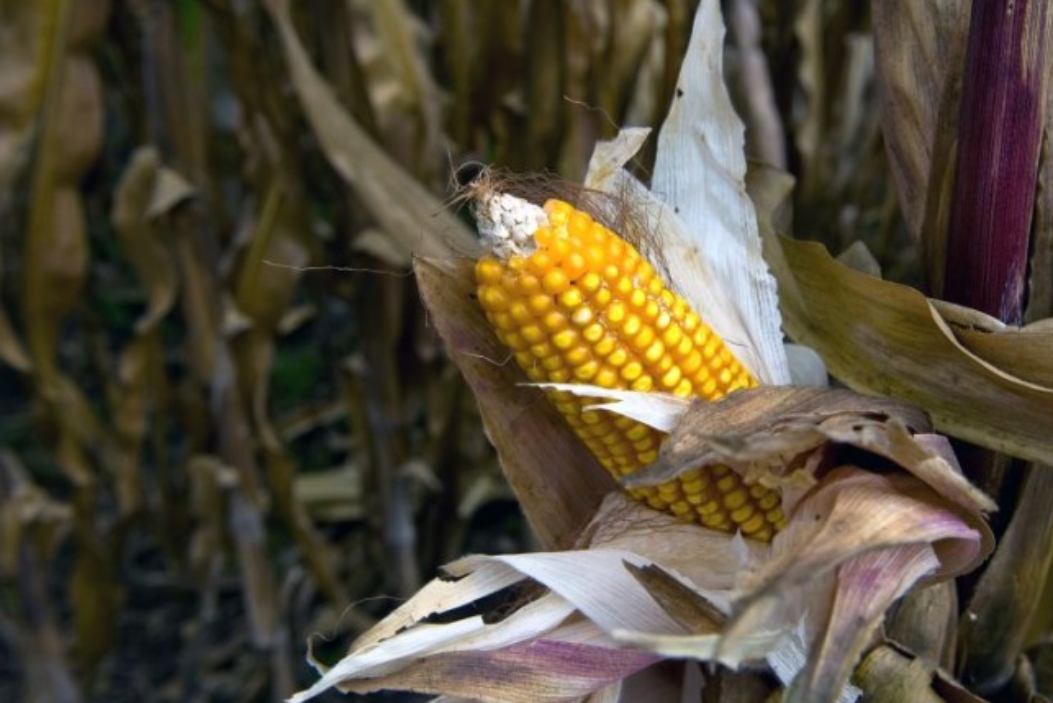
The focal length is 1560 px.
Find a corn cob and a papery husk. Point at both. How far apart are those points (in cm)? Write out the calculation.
Corn cob: at (613, 346), depth ≈ 54.4 cm
Papery husk: at (705, 205), depth ≈ 61.3 cm
Offset across the image ≈ 6.6 cm
Depth offset = 61.3 − 54.4 = 6.9 cm
Total distance = √(offset across the image² + depth offset²) = √(6.6² + 6.9²) = 9.5 cm
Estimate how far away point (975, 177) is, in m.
0.555
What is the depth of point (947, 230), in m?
0.570
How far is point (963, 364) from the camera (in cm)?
54.9
